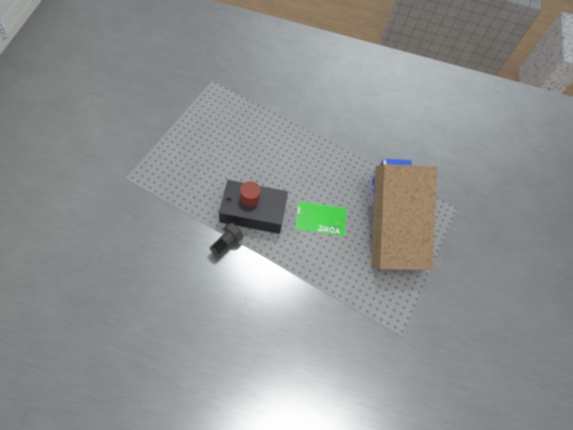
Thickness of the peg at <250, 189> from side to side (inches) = 1.3
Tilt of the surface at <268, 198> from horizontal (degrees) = 0
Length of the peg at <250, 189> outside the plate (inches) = 1.0
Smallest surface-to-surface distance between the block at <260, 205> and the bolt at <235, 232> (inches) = 0.2
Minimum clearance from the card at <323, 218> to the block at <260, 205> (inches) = 0.9
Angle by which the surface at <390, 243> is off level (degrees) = 29
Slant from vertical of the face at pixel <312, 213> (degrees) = 90
